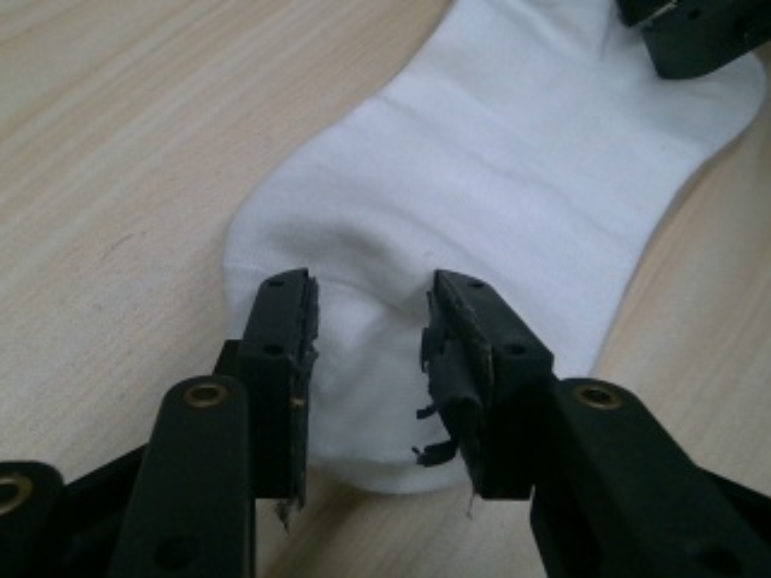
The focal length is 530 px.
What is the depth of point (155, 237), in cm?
12.8
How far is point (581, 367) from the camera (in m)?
0.109
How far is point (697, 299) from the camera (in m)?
0.140
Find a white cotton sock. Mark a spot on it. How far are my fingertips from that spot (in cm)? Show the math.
Where the fingertips would meet: pixel (372, 324), depth ~ 11.4 cm
White cotton sock: pixel (499, 174), depth ~ 13.5 cm
Ahead = object depth - fingertip depth = 13.5 - 11.4 = 2.1 cm
Right of the fingertips ~ 3.5 cm
Down from the fingertips ~ -3.7 cm
Total distance = sqrt(ahead**2 + right**2 + down**2) = sqrt(2.1**2 + 3.5**2 + (-3.7)**2) = 5.5 cm
